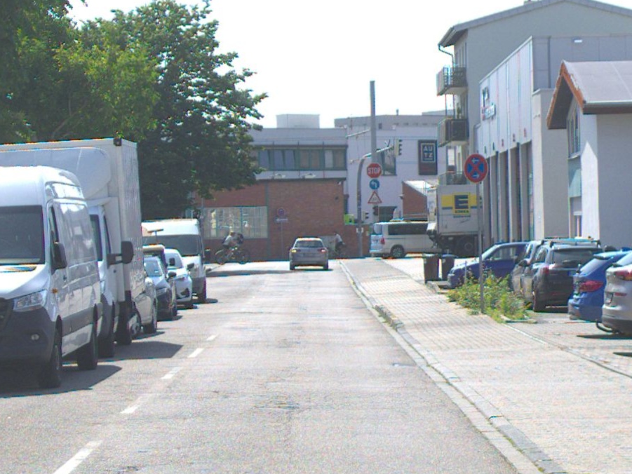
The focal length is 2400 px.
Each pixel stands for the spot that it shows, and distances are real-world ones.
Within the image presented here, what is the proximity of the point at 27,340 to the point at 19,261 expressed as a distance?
1210 millimetres

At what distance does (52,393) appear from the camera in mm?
25922

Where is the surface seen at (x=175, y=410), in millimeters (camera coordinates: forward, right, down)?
(22882, -1338, 1643)

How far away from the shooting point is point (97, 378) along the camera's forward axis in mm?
28833

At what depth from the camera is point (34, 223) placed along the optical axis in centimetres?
2877

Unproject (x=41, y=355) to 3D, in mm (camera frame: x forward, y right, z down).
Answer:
(26560, -3035, 1303)

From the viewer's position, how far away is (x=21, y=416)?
883 inches

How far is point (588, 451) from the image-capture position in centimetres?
1836

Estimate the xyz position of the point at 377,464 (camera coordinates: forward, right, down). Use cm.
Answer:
(1734, 45, 163)

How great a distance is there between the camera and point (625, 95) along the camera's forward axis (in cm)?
7112

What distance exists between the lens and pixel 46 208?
2773cm

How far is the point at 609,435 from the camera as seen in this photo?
763 inches

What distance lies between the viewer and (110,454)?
18.3 metres

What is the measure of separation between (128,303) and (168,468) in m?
17.6
